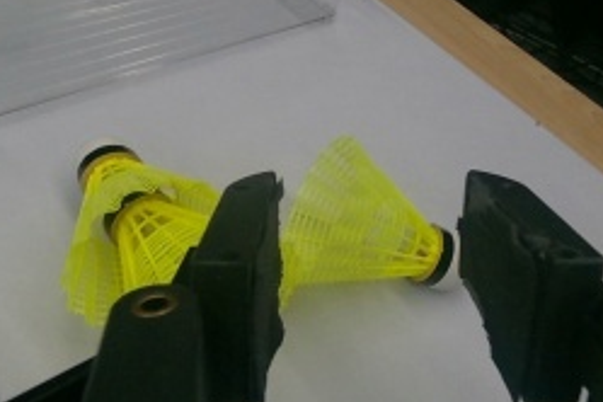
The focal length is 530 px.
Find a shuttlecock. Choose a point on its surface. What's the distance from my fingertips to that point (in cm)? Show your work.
Where the fingertips would meet: pixel (367, 210), depth ~ 11.2 cm
Shuttlecock: pixel (146, 207), depth ~ 18.5 cm
Forward = object depth - fingertip depth = 18.5 - 11.2 = 7.3 cm
Right of the fingertips ~ -7.2 cm
Down from the fingertips ~ 0.3 cm
Straight-line distance = sqrt(forward**2 + right**2 + down**2) = sqrt(7.3**2 + (-7.2)**2 + 0.3**2) = 10.3 cm
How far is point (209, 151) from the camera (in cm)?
26.3
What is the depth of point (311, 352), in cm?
20.8
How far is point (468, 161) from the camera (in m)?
0.30
